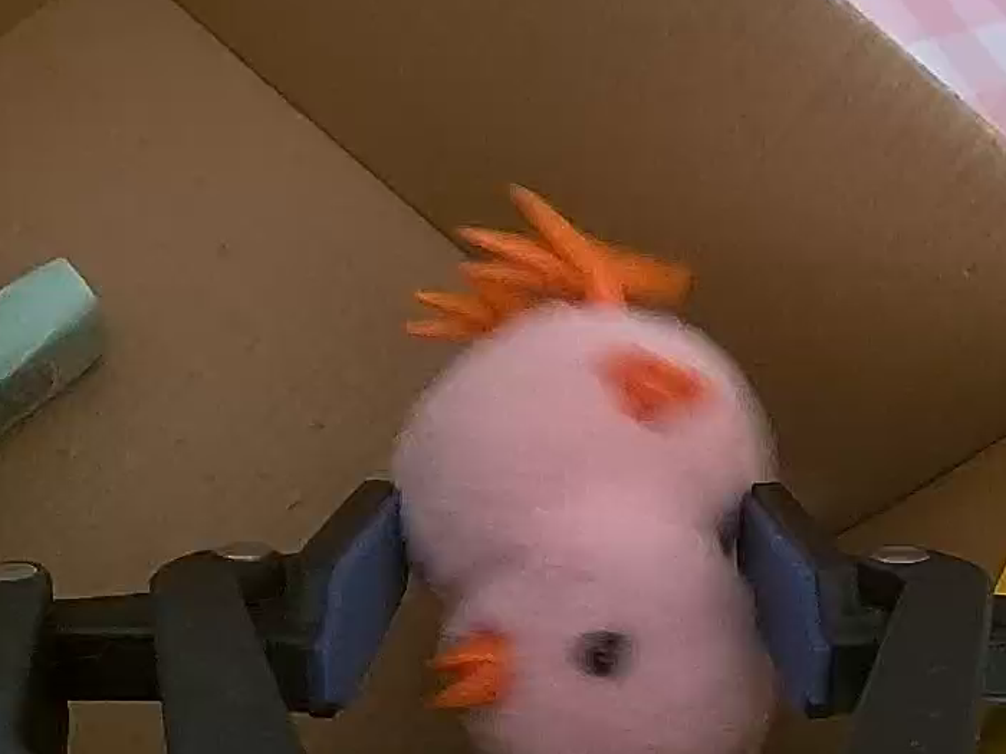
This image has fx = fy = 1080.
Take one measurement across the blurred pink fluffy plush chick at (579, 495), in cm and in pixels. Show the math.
True span ~ 4.4 cm
Edges: (399, 498), (748, 494)
Span in the image = sqrt((748 - 399)**2 + (498 - 494)**2) = 349 px
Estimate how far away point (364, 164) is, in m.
0.24
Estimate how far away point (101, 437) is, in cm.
19.8
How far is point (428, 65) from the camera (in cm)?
21.0
